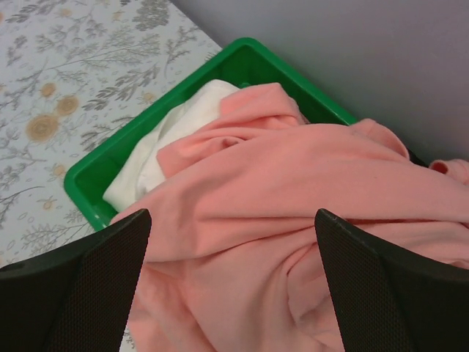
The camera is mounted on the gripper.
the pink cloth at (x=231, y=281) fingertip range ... 2.7in
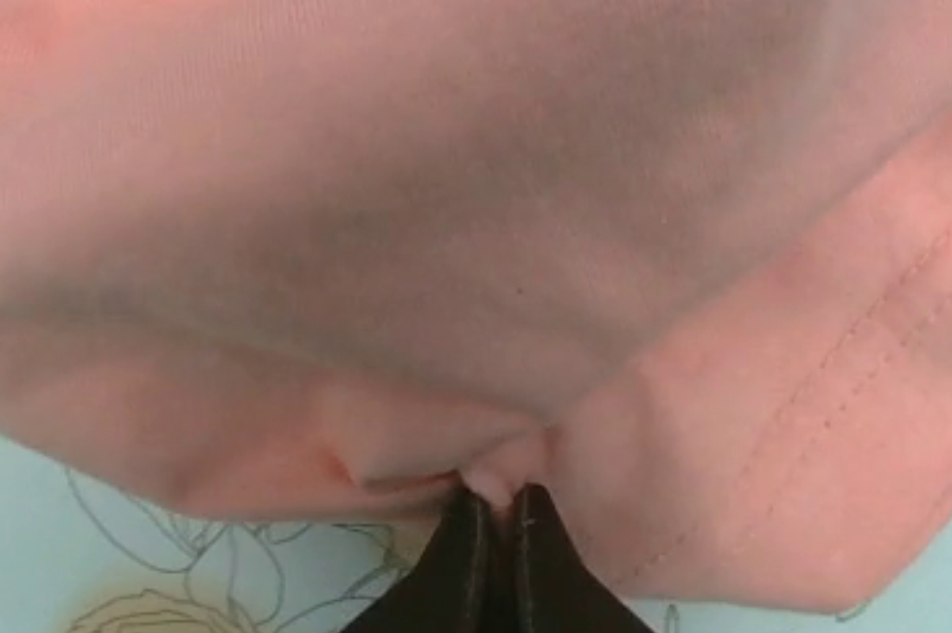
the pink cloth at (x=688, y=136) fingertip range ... 2.4in
